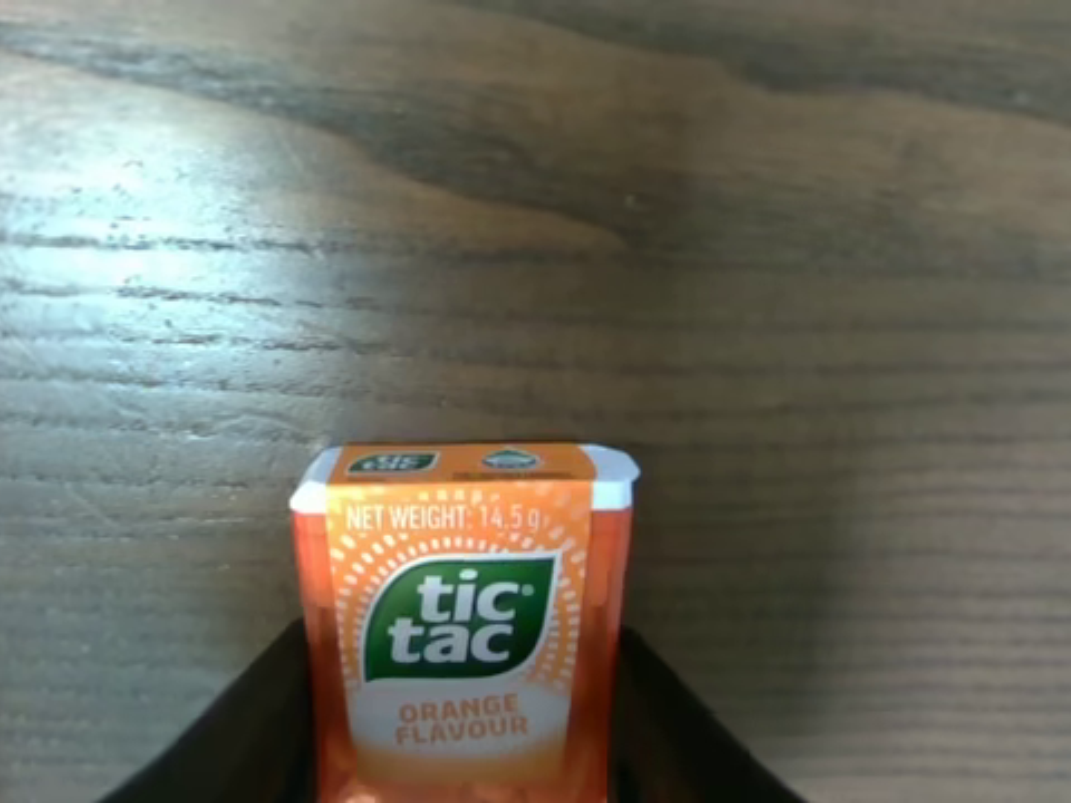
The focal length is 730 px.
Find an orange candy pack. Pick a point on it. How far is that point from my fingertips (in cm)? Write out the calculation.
Where the fingertips would meet: pixel (450, 671), depth ≈ 9.6 cm
Orange candy pack: pixel (460, 538), depth ≈ 7.6 cm
Forward = object depth − fingertip depth = 7.6 − 9.6 = -2.0 cm
Right of the fingertips ≈ 0.1 cm
Down from the fingertips ≈ -2.1 cm
Straight-line distance = √(forward² + right² + down²) = √((-2.0)² + 0.1² + (-2.1)²) = 2.9 cm
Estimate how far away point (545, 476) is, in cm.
7.8
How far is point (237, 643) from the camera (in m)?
0.101
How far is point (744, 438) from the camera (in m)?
0.102
